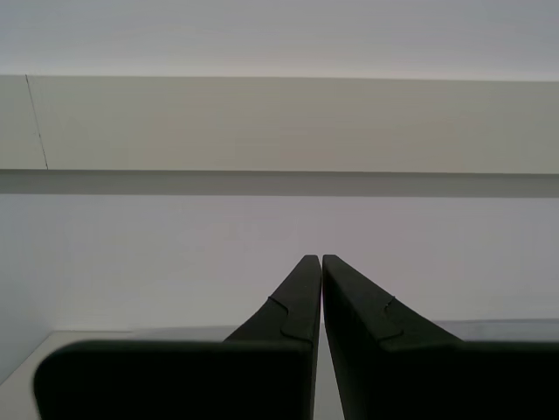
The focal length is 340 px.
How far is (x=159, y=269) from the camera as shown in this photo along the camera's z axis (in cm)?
55.6

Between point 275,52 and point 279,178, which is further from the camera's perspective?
point 279,178

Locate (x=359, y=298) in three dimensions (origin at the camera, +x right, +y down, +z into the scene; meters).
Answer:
(0.016, 0.018, 0.073)

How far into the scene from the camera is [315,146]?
44.3 centimetres

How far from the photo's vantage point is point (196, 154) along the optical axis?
440mm

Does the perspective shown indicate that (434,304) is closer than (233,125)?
No

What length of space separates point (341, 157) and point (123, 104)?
278mm

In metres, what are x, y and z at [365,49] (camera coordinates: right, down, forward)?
(0.102, -0.211, 0.441)

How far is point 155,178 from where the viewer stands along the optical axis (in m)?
0.50

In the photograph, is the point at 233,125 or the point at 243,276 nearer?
the point at 233,125

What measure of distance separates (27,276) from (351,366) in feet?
2.13

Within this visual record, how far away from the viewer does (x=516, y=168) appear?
0.47 m

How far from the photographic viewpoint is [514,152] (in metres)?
0.46

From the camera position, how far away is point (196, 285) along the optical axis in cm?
56.9

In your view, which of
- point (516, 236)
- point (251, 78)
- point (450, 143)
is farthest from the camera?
point (516, 236)

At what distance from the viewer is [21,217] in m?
0.52

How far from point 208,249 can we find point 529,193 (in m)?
0.52

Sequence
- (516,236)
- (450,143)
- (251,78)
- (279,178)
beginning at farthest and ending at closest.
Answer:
(516,236) > (279,178) > (450,143) > (251,78)

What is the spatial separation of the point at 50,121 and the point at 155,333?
365mm

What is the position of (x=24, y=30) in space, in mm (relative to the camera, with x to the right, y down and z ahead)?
(-321, -224, 419)

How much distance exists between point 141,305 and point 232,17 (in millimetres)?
462

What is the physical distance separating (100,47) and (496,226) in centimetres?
63.4

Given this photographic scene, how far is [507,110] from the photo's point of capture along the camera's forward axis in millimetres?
433
